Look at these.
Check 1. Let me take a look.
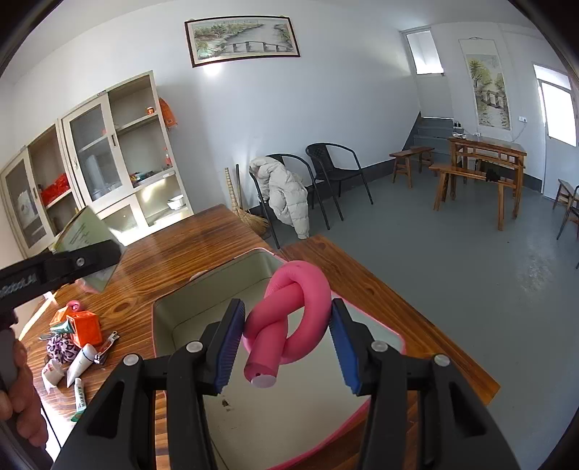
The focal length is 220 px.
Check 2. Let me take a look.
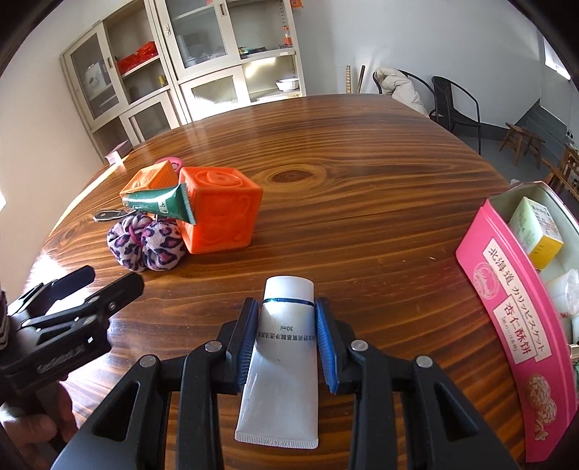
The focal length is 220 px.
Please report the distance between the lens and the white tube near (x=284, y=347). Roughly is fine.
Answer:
0.1 m
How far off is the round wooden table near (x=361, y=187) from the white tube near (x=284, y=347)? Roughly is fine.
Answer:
0.2 m
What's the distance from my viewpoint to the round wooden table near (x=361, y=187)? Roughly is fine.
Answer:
0.2 m
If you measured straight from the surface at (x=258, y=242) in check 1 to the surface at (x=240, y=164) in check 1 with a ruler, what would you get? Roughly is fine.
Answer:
1.8 m
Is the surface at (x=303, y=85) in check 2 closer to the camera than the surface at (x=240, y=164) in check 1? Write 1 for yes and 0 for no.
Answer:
1
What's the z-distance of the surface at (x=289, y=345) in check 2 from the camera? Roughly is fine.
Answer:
0.1 m
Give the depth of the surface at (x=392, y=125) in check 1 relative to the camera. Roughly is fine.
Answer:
2.8 m
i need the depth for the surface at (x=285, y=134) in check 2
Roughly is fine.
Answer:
0.3 m
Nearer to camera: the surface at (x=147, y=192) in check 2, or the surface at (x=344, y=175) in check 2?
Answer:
The surface at (x=147, y=192) in check 2
